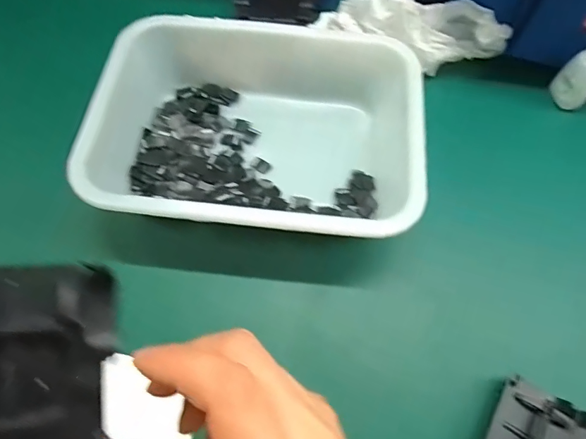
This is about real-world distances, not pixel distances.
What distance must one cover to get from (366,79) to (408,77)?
51mm

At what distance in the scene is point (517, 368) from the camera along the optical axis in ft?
1.024

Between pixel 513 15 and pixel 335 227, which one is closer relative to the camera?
pixel 335 227

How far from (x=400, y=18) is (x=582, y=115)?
0.237 meters

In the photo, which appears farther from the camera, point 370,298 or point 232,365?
point 370,298

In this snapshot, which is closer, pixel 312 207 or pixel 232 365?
pixel 232 365

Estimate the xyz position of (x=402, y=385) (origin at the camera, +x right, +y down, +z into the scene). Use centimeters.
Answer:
(7.7, 11.8, 30.2)

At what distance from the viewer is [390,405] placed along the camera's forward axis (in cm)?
30.0

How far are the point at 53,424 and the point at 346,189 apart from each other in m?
0.260

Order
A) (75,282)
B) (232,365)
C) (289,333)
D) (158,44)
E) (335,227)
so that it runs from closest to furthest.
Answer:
(232,365) < (75,282) < (335,227) < (289,333) < (158,44)

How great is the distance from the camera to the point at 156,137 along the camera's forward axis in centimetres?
37.1

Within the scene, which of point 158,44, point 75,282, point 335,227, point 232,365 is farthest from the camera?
point 158,44

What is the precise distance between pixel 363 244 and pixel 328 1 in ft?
0.866

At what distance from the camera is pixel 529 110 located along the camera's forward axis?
0.438 meters

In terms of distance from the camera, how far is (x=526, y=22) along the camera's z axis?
1.272ft

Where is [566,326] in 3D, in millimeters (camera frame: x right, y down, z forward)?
(210, 82, 328)

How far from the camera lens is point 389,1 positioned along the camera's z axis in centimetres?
37.2

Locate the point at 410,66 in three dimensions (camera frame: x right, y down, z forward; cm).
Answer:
(9.5, -12.4, 34.4)

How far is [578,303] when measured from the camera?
1.102ft

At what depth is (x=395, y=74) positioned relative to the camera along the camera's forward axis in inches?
14.18

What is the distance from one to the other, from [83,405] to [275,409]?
87 millimetres

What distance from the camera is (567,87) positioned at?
392mm

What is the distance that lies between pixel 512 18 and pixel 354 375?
1.118ft
